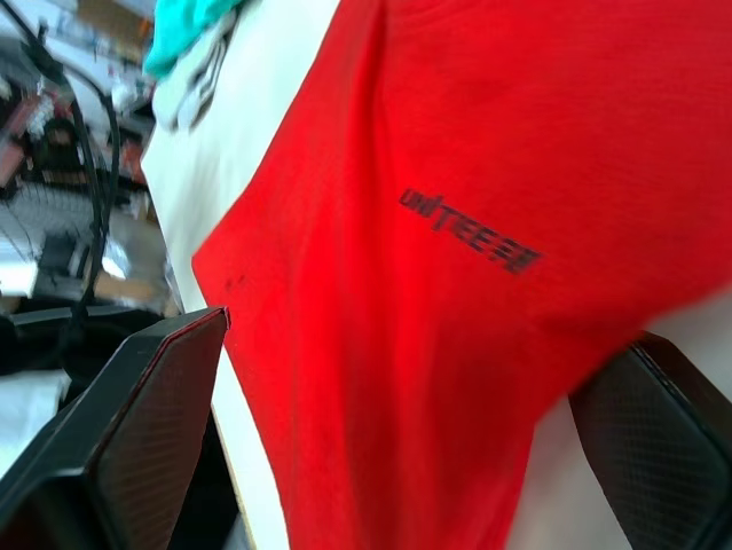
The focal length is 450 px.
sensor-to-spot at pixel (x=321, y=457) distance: 5.1 in
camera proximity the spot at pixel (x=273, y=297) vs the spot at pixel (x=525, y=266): the spot at pixel (x=525, y=266)
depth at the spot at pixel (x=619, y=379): 2.9 in
